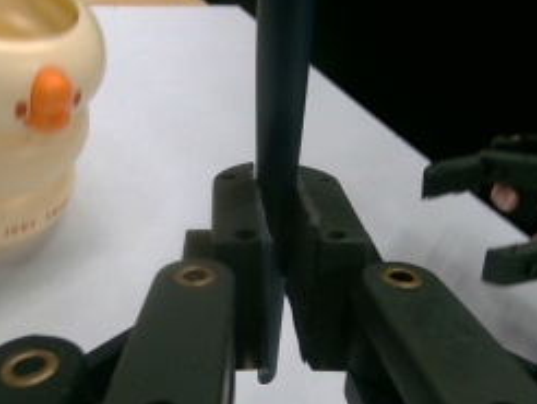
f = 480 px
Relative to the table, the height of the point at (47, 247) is 0.000 m.
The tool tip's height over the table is 0.120 m.
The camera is 0.184 m above the table.
